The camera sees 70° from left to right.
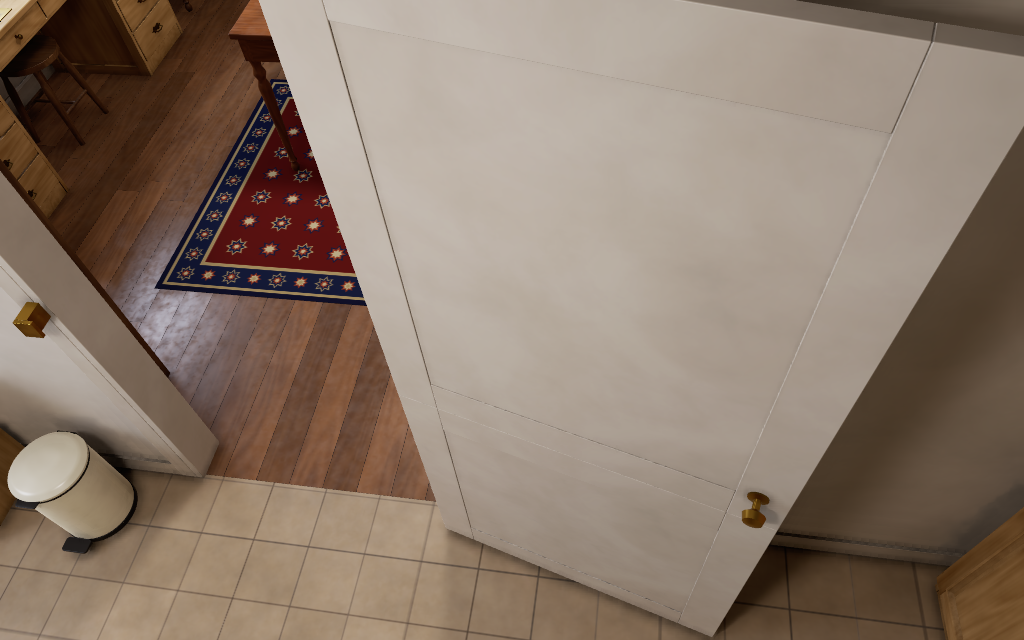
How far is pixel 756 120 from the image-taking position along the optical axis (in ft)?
2.763

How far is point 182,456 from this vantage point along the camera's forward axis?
2.595 metres

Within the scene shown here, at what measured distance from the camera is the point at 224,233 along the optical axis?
3491 millimetres

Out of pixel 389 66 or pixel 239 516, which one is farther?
pixel 239 516

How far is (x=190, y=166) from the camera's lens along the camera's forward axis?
380.3cm

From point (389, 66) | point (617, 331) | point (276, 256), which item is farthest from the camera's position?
point (276, 256)

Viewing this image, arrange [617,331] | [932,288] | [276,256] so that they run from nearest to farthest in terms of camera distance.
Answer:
[617,331] < [932,288] < [276,256]

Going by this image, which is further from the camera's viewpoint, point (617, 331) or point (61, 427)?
point (61, 427)

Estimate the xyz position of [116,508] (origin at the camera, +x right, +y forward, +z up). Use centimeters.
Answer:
(-137.8, 257.3, -65.7)

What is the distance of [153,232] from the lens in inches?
138.91

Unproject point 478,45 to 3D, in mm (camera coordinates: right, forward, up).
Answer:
(-42, 917, 341)

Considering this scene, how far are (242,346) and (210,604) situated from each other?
1.056m

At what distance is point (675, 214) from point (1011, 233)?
2.238 feet

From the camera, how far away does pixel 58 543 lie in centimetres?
261.4

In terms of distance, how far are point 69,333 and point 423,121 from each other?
1462 millimetres

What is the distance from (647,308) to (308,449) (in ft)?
6.365

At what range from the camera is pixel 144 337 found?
123.93 inches

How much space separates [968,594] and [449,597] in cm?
154.1

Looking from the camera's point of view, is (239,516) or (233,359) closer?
(239,516)

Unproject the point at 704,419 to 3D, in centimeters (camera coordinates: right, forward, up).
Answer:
(35.6, 136.5, -18.4)

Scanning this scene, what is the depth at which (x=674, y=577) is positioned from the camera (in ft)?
6.688

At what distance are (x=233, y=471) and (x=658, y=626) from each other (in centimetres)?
160.4

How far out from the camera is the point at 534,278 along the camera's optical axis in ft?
4.084
